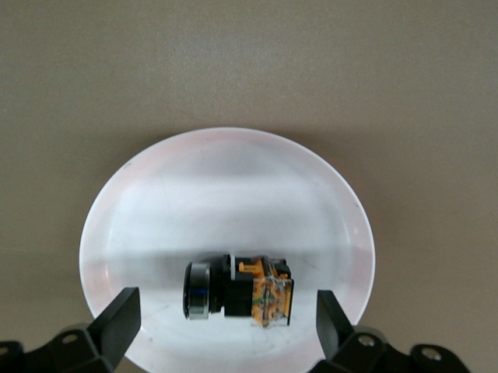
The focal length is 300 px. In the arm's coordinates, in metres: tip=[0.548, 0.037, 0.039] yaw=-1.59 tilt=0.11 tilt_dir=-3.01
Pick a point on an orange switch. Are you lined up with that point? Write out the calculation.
Orange switch: at (237, 291)
Going straight down, the gripper lands at: (232, 281)
Offset right in the image ≈ 0.003 m
Offset up in the image ≈ -0.007 m
Image right, in the arm's axes = (cos(yaw), sin(yaw)) = (cos(-1.59), sin(-1.59)) = (-0.019, -1.000)
Image up, in the arm's axes = (-sin(yaw), cos(yaw)) = (1.000, -0.019)
Move = offset right × image right + offset up × image up = 0.003 × (-0.019, -1.000) + (-0.007) × (1.000, -0.019) = (-0.007, -0.003) m
New position = tip + move = (0.548, 0.037) + (-0.007, -0.003) = (0.541, 0.034) m
Length of the move = √((-0.007)² + (-0.003)²) = 0.008 m
Lined up (within 0.02 m)? 0.008 < 0.02, so yes
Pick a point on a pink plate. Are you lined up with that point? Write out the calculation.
Pink plate: at (226, 186)
Going straight down, the gripper lands at: (232, 281)
Offset right in the image ≈ -0.003 m
Offset up in the image ≈ 0.053 m
Image right, in the arm's axes = (cos(yaw), sin(yaw)) = (cos(-1.59), sin(-1.59)) = (-0.019, -1.000)
Image up, in the arm's axes = (-sin(yaw), cos(yaw)) = (1.000, -0.019)
Move = offset right × image right + offset up × image up = -0.003 × (-0.019, -1.000) + 0.053 × (1.000, -0.019) = (0.053, 0.002) m
New position = tip + move = (0.548, 0.037) + (0.053, 0.002) = (0.601, 0.039) m
Length of the move = √(0.053² + 0.002²) = 0.053 m
Lined up (within 0.02 m)? 0.053 ≥ 0.02, so no
